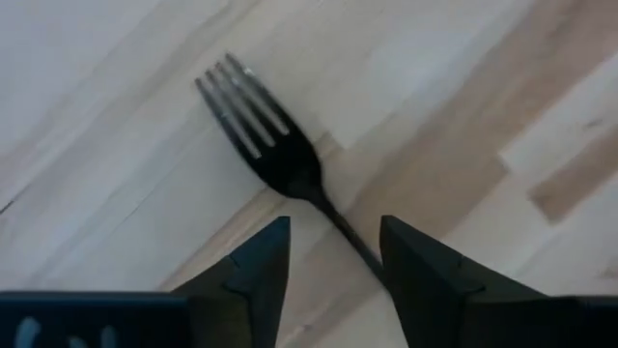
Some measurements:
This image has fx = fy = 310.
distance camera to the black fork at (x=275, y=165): 0.11 m
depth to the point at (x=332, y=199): 0.13 m
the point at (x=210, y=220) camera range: 0.12 m
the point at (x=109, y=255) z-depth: 0.12 m
